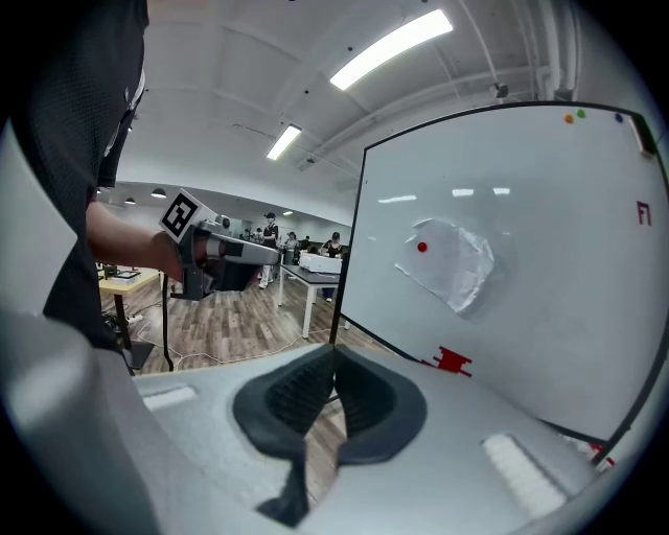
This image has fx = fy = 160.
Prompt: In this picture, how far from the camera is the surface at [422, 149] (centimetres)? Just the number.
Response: 47.9

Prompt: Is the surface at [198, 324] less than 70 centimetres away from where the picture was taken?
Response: no

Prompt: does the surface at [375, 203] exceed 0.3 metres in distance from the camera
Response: yes

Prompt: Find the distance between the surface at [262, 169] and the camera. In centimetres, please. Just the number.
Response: 375.2

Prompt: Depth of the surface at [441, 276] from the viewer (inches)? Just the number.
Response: 16.8

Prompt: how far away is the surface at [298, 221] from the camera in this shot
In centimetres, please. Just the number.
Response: 530.0

